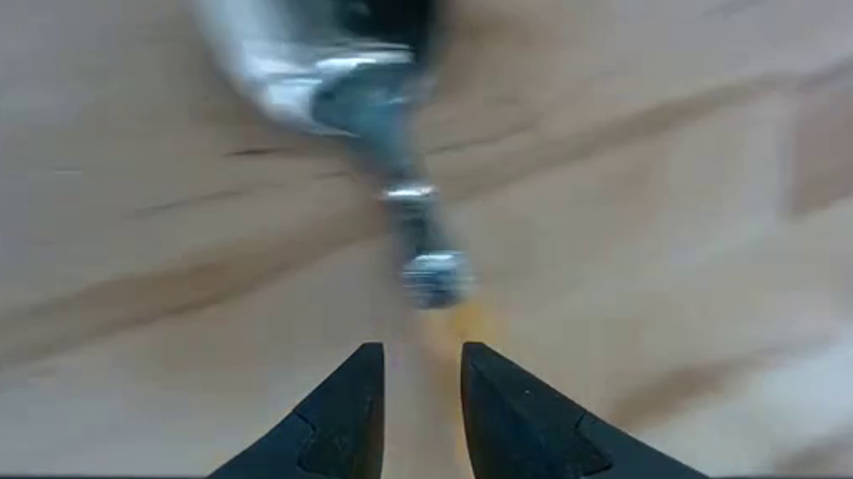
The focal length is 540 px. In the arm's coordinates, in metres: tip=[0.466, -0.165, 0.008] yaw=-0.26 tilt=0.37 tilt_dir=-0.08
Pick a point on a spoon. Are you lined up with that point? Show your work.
Spoon: at (317, 34)
Spot straight below the gripper: (396, 338)
Gap right in the image ≈ -0.018 m
Gap up in the image ≈ 0.063 m
Image right, in the arm's axes = (cos(yaw), sin(yaw)) = (cos(-0.26), sin(-0.26)) = (0.966, -0.257)
Image up, in the arm's axes = (-sin(yaw), cos(yaw)) = (0.257, 0.966)
Move = gap right · image right + gap up · image up = -0.018 · (0.966, -0.257) + 0.063 · (0.257, 0.966) = (-0.001, 0.065) m
New position = tip + move = (0.466, -0.165) + (-0.001, 0.065) = (0.465, -0.100) m
Distance to move = √((-0.001)² + 0.065²) = 0.065 m
Lined up (within 0.02 m)? 0.065 ≥ 0.02, so no
